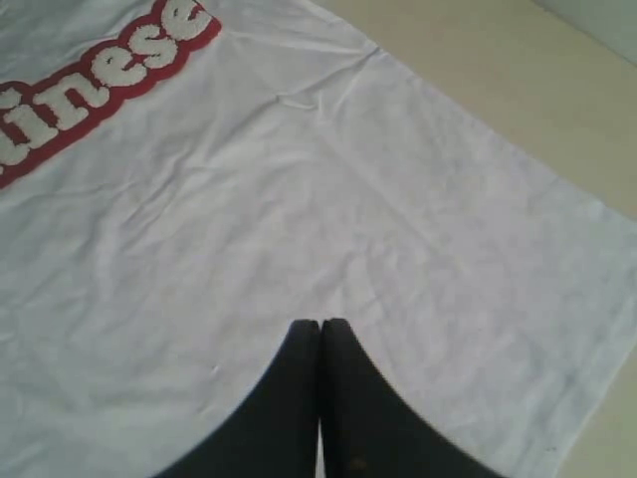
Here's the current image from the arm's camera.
The spot at pixel column 431, row 419 and the spot at pixel column 479, row 119: which is further from the camera?
Comparing the spot at pixel column 479, row 119 and the spot at pixel column 431, row 419, the more distant object is the spot at pixel column 479, row 119.
Which of the spot at pixel column 577, row 254 or the spot at pixel column 259, row 44 is the shorter distance from the camera?
Comparing how far the spot at pixel column 577, row 254 and the spot at pixel column 259, row 44 are from the camera, the nearer is the spot at pixel column 577, row 254.
How much distance separates the camera from the spot at pixel column 124, row 358?
The spot at pixel column 124, row 358 has a depth from the camera of 32.1 cm.
For the log: distance between the spot at pixel column 124, row 358 and the spot at pixel column 188, row 52?
A straight line from the spot at pixel column 124, row 358 to the spot at pixel column 188, row 52 would be 25.7 cm long.
What's the distance to the spot at pixel column 567, row 236 from the camera position?
In camera coordinates, the spot at pixel column 567, row 236 has a depth of 37.2 cm.
